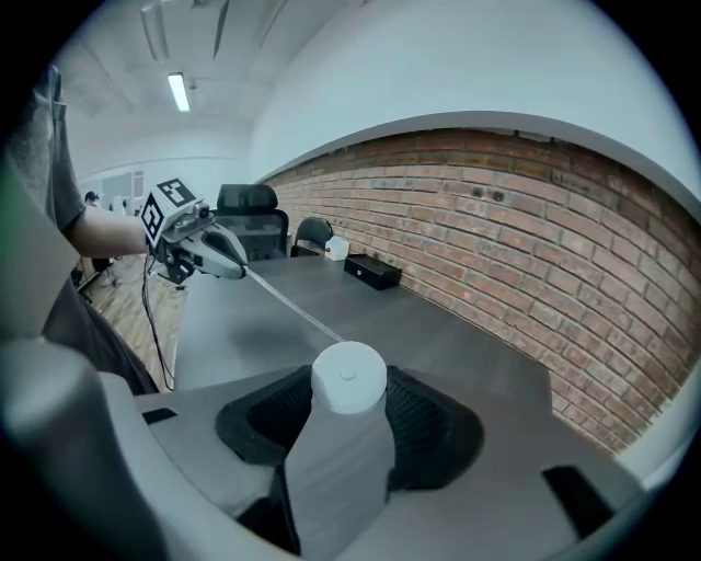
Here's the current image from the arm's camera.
Of the two, the tape measure near column 348, row 377 and the black chair near column 249, row 199, which is closest to the camera? Reply in plain English.
Answer:
It's the tape measure.
Of the two, the point at column 469, row 168 and the point at column 390, row 178, which is closest to the camera? Reply in plain English.
Answer:
It's the point at column 469, row 168.
Of the two, the point at column 244, row 273 and the point at column 388, row 252, which is closest to the camera? Reply in plain English.
Answer:
It's the point at column 244, row 273.
Of the two, the point at column 337, row 213 and the point at column 279, row 260, which is closest to the camera? Reply in plain English.
Answer:
It's the point at column 279, row 260.
